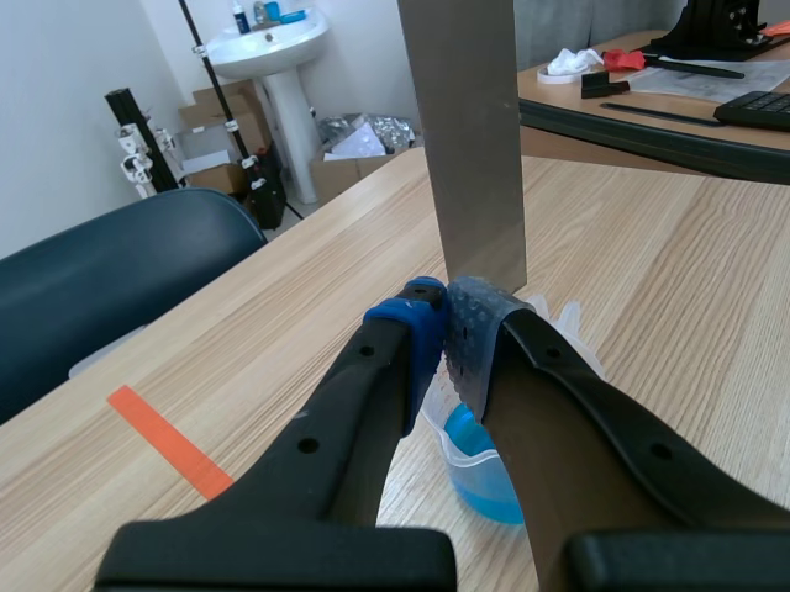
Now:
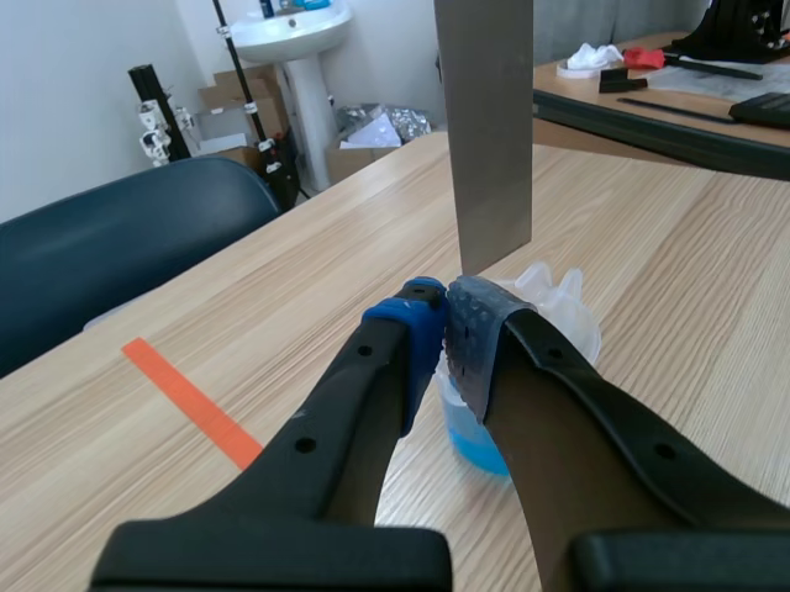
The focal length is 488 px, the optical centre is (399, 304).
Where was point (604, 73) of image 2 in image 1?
[585, 77]
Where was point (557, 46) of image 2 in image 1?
[535, 50]
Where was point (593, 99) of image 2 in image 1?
[575, 105]
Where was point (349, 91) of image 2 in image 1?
[330, 103]
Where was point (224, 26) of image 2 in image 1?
[199, 45]
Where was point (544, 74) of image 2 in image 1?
[526, 81]
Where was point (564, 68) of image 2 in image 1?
[545, 74]
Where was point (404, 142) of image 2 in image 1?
[388, 151]
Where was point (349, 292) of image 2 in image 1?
[341, 325]
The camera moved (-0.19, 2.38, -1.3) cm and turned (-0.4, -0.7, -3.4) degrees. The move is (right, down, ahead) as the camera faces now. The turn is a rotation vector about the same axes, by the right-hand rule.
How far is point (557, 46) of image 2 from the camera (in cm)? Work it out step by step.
Same point in image 1: (535, 50)
Lens distortion: small
Corrected for the turn = (535, 50) rotated by (0.4, 0.7, 3.4) degrees = (557, 53)
Disparity in y = 53 - 46 = 7 px, too small to triangulate
Depth ≈ 129.7 cm
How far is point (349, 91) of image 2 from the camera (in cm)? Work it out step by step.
Same point in image 1: (330, 103)
Lens distortion: small
Corrected for the turn = (330, 103) rotated by (0.4, 0.7, 3.4) degrees = (348, 96)
Disparity in y = 96 - 91 = 5 px, too small to triangulate
Depth ≈ 231.6 cm
